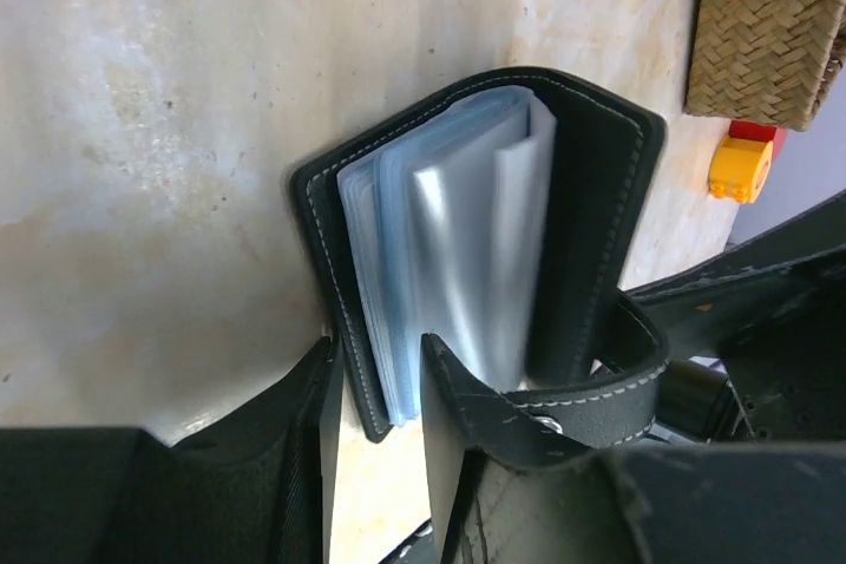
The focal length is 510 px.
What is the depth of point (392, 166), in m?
0.13
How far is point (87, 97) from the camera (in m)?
0.09
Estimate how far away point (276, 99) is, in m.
0.11
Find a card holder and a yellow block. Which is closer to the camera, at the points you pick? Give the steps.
Card holder: at (608, 136), depth ≈ 13.7 cm
Yellow block: at (740, 163), depth ≈ 39.9 cm
Comparison: 13.7 < 39.9
Closer: card holder
